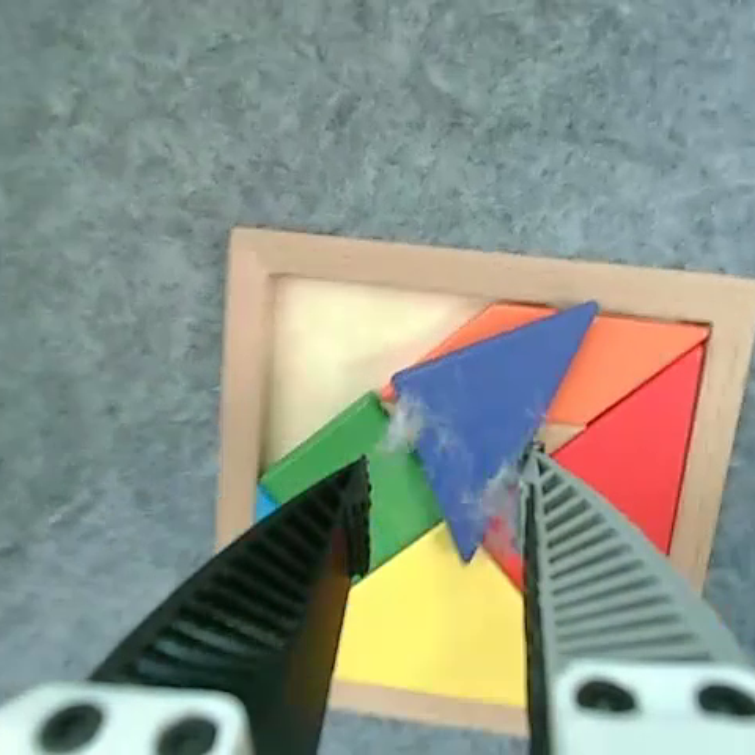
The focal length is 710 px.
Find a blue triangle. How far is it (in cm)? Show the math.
Pixel: (493, 394)
Endpoints: (406, 368), (532, 433)
Span in pixels = sqrt((532 - 406)^2 + (433 - 368)^2) = 142 px
Actual span ≈ 3.2 cm
Depth = focal length * actual span / span in pixels = 710 * 3.2 / 142 = 16.0 cm
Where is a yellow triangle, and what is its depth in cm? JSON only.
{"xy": [430, 623], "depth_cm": 18.0}
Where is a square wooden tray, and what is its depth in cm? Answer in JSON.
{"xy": [244, 394], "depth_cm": 17.3}
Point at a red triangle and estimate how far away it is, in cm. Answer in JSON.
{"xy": [639, 456], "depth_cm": 16.5}
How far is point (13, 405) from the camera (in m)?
0.19
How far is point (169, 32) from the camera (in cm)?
16.5
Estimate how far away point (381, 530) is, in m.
0.17
